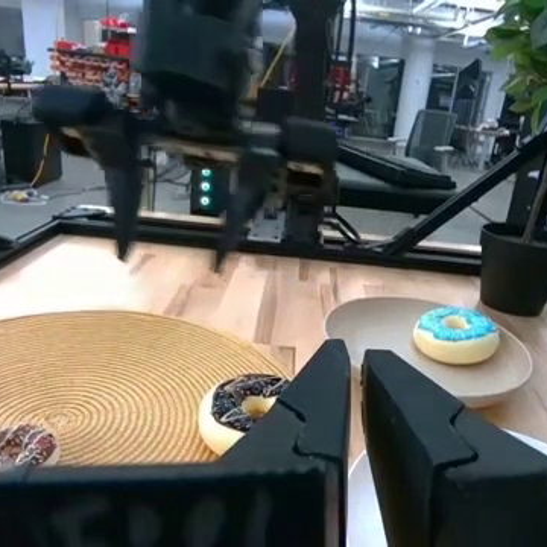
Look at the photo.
1. To close up the packing gap between the gripper and the dark chocolate donut @ (245, 386), which direction should the dark chocolate donut @ (245, 386) be pushed, as seen from the camera, left or right?
Right
2. Pushing it away from the image centre, which direction does the white plate @ (363, 517) go: left or right?
Right
3. If the dark chocolate donut @ (245, 386) and the light blue donut @ (482, 327) swapped places, which way would the light blue donut @ (482, 327) have to move across the image, left or right?
Left
